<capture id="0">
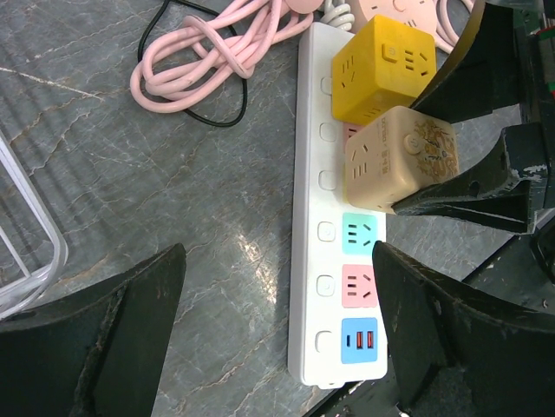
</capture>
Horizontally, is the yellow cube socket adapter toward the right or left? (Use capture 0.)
right
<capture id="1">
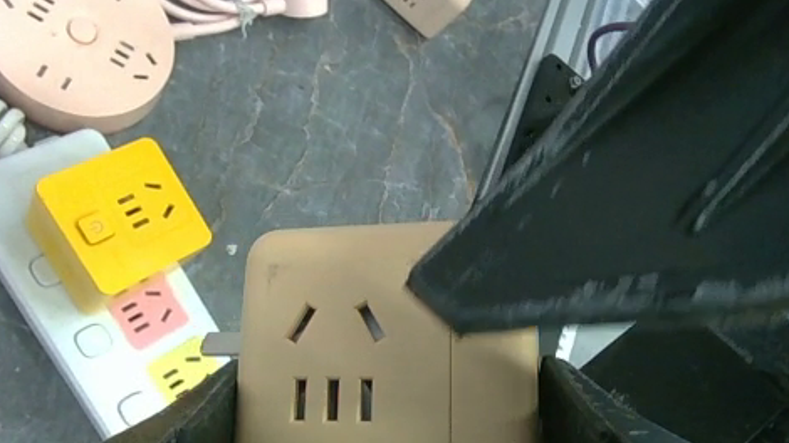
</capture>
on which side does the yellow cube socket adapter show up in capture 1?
left
